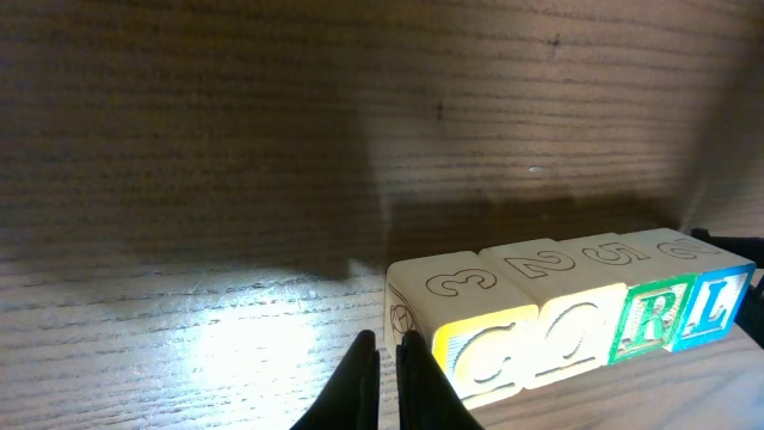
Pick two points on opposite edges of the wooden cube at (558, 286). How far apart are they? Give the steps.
Actual span: about 4.1 cm
Edge pixels: (541, 239), (588, 369)
Span in pixels = sqrt((588 - 541)^2 + (369 - 239)^2) = 138 px
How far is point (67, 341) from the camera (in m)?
0.088
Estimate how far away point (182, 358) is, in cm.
9.9
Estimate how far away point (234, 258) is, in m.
0.095
